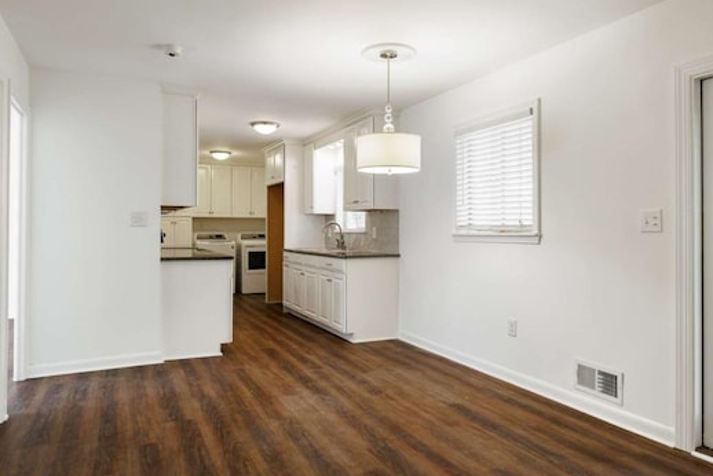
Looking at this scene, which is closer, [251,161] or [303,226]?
[303,226]

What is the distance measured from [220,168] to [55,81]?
18.3 feet

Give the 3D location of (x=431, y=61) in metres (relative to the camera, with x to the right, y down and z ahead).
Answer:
(0.55, -1.31, 3.91)

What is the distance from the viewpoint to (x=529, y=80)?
384cm

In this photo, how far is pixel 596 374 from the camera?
131 inches

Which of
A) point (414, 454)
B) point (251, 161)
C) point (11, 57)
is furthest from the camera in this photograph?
point (251, 161)

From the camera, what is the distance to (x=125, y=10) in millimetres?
3012

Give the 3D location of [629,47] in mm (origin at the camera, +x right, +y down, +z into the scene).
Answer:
(1584, -1106, 3077)

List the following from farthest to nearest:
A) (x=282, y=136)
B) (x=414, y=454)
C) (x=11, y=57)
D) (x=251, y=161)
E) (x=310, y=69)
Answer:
1. (x=251, y=161)
2. (x=282, y=136)
3. (x=310, y=69)
4. (x=11, y=57)
5. (x=414, y=454)

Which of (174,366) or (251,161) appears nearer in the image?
(174,366)

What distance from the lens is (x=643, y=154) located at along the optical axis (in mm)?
3007

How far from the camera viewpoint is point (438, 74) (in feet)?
14.0

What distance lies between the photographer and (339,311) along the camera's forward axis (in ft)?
18.1

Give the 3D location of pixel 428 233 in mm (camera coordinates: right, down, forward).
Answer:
(690, -48, 5100)

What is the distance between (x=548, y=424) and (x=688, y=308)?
102 cm

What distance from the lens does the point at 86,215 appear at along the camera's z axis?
428 cm

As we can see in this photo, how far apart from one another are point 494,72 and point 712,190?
6.33 feet

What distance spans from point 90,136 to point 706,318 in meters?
4.42

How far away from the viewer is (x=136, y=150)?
445cm

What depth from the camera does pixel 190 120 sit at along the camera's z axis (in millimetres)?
4805

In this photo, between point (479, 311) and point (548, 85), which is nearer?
point (548, 85)

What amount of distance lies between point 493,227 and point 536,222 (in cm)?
48

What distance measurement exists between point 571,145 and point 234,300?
614 centimetres
